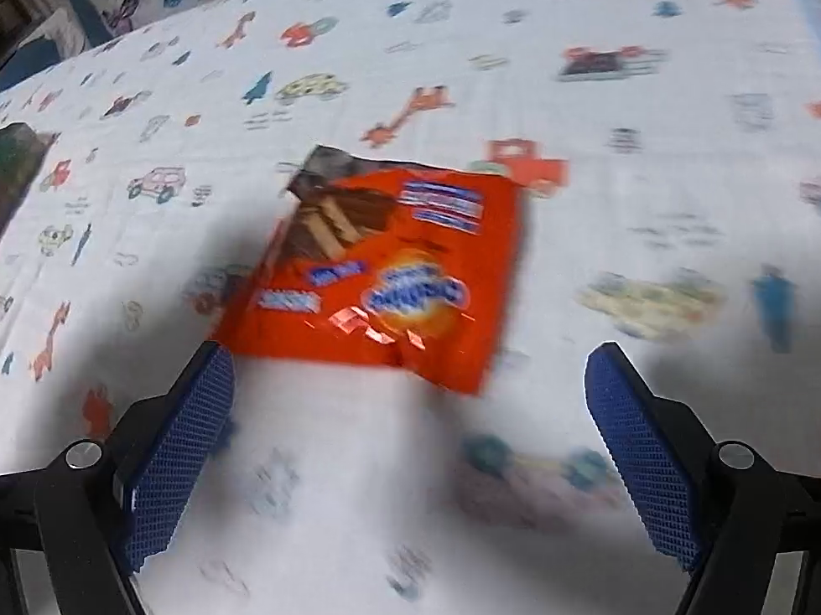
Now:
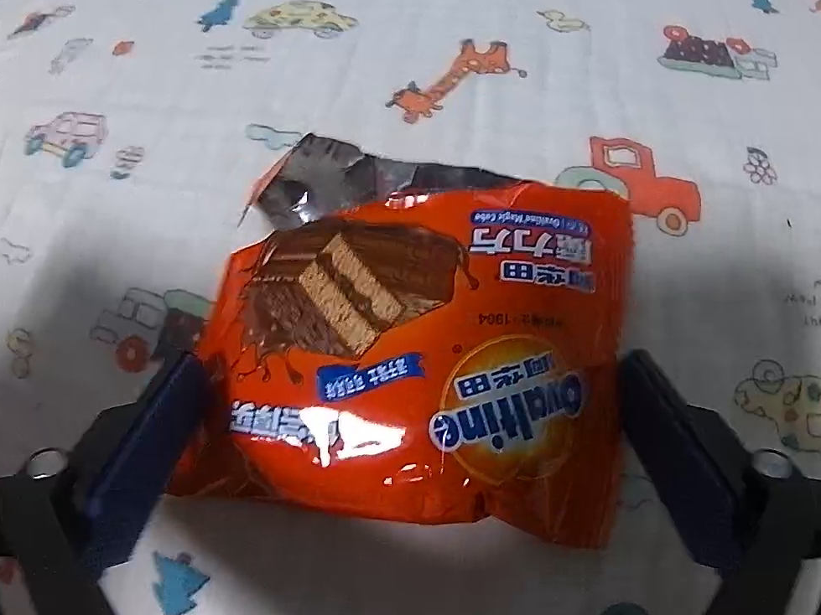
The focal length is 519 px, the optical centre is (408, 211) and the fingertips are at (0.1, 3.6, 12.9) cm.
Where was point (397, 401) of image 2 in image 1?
[351, 287]
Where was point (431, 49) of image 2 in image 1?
[394, 98]
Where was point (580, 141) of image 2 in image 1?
[484, 144]
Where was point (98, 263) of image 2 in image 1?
[185, 257]
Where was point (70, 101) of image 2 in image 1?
[156, 160]
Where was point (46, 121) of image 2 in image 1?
[142, 176]
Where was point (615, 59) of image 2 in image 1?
[522, 83]
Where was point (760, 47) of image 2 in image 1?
[653, 48]
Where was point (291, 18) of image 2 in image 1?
[305, 88]
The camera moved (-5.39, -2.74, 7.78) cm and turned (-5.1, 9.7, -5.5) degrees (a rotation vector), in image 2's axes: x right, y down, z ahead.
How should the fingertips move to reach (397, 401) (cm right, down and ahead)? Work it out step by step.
In image 1: (351, 287)
Lens distortion: small
With the camera's turn undone = (351, 287) rotated by (5.1, -9.7, 5.5) degrees = (255, 232)
Parallax in y = 232 - 401 = -169 px
Pixels from centre = 232 - 211 = 21 px
Depth = (focal length × move down - pixels from centre × move ahead) / parallax = (519 × (-2.74) - 21 × 7.78) / (-169) = (-1422.06 - 163.38) / (-169) = -1585.44 / (-169) = 9.4 cm
Right of the camera ≈ -0.2 cm
Down from the camera ≈ 3.6 cm
Offset = (right, down, depth) - fingertips = (-0.2, 3.6, 9.4) - (0.1, 3.6, 12.9) = (-0.3, 0.0, -3.5) cm
Between the fingers? maybe
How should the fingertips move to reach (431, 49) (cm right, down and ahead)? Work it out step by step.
In image 1: (394, 98)
Lens distortion: small
With the camera's turn undone = (394, 98) rotated by (5.1, -9.7, 5.5) degrees = (317, 41)
Parallax in x = 317 - 431 = -114 px
Pixels from centre = 317 - 408 = -91 px
Depth = (focal length × move right - pixels from centre × move ahead) / parallax = (519 × (-5.39) - (-91) × 7.78) / (-114) = (-2797.41 - (-707.98)) / (-114) = -2089.43 / (-114) = 18.3 cm
Right of the camera ≈ 0.8 cm
Down from the camera ≈ -5.9 cm
Offset = (right, down, depth) - fingertips = (0.8, -5.9, 18.3) - (0.1, 3.6, 12.9) = (0.7, -9.5, 5.4) cm
Between the fingers? no
